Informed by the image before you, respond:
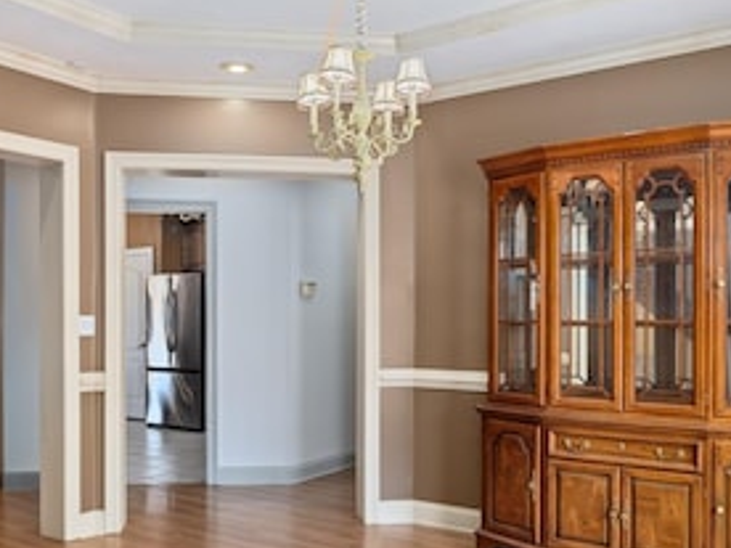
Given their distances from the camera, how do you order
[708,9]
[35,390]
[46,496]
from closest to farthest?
[708,9]
[46,496]
[35,390]

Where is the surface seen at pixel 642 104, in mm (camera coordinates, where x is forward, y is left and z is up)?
(4370, -1440, 876)

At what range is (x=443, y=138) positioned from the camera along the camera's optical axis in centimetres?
506

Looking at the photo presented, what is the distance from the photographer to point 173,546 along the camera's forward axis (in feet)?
14.5

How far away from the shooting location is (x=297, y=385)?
21.0ft

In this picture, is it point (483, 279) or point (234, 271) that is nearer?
point (483, 279)

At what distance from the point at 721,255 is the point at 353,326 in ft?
12.8

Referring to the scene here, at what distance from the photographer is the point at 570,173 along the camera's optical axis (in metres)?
4.12

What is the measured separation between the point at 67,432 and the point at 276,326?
211 centimetres

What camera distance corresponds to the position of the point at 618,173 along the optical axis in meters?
3.97

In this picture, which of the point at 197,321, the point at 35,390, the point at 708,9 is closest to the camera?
the point at 708,9

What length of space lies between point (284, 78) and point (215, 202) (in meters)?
1.74

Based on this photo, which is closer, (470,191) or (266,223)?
(470,191)

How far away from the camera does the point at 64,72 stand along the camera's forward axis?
4587mm

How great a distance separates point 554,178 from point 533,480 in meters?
1.53

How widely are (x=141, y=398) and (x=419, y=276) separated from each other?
18.9ft

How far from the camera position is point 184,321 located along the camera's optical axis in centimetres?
916

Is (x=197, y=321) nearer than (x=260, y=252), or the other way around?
(x=260, y=252)

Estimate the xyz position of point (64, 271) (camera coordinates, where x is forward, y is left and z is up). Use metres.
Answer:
(4.58, 1.74, 0.01)

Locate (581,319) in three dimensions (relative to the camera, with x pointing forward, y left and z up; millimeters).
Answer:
(4100, -1074, -236)

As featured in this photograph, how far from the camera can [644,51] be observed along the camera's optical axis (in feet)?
14.2

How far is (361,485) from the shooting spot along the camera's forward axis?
16.8ft

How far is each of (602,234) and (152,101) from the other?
272cm
